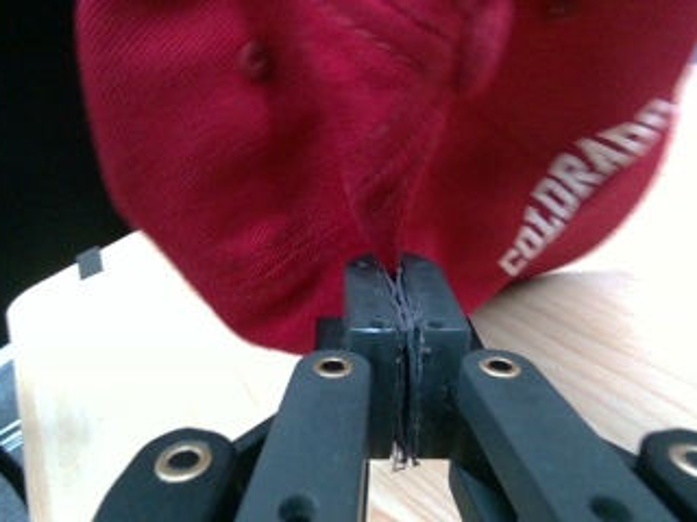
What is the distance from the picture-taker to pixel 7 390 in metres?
1.384

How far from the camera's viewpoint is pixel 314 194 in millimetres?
122

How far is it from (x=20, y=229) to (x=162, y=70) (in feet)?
3.944

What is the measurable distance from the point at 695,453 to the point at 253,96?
10.9 centimetres

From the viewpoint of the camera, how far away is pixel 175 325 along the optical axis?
32.0cm

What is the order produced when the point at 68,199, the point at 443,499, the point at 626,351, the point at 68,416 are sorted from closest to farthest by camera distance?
the point at 443,499 → the point at 626,351 → the point at 68,416 → the point at 68,199

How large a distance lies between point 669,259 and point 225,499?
0.911 ft

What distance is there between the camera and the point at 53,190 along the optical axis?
3.509ft

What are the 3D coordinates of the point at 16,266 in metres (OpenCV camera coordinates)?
(-0.787, 0.013, 1.109)

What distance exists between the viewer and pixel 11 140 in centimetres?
100.3

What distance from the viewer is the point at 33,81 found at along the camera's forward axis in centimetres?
98.0

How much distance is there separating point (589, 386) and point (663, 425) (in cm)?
3.0

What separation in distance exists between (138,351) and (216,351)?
60mm

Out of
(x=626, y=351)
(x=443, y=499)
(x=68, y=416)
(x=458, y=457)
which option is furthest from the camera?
(x=68, y=416)

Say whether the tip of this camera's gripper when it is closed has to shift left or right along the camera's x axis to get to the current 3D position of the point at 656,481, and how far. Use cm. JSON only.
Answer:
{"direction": "right", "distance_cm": 2.7}

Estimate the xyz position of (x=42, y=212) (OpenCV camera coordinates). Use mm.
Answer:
(-704, -113, 1078)

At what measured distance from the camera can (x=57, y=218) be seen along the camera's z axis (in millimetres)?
1095

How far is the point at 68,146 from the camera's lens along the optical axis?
1.051 meters

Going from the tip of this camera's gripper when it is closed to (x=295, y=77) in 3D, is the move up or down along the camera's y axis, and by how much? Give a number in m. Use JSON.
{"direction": "up", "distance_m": 0.051}

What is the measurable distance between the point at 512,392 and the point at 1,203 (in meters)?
1.269

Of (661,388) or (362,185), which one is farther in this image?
(661,388)

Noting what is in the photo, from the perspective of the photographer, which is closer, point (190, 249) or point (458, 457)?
point (458, 457)

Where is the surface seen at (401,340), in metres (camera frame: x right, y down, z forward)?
(0.009, 0.014, 0.082)

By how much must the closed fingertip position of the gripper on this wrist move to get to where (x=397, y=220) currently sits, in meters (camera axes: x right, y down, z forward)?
(0.002, -0.015, -0.012)

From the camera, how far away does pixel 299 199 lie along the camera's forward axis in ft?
0.419

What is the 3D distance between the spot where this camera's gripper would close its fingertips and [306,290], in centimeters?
2.6

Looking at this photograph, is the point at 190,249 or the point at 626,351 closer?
the point at 190,249
